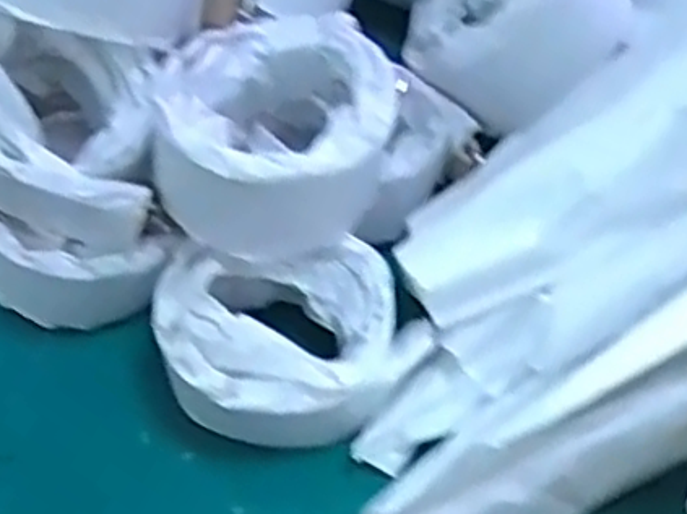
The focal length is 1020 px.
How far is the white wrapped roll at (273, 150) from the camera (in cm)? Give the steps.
Edges: (155, 122), (396, 122)
Physical size ≈ 9.8 cm
Apparent size = 396 - 155 = 241 px
Depth = focal length × physical size / apparent size = 1020 × 9.8 / 241 = 41.5 cm
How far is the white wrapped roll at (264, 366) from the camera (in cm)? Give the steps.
Edges: (151, 324), (395, 324)
Physical size ≈ 10.0 cm
Apparent size = 395 - 151 = 244 px
Depth = focal length × physical size / apparent size = 1020 × 10.0 / 244 = 41.8 cm
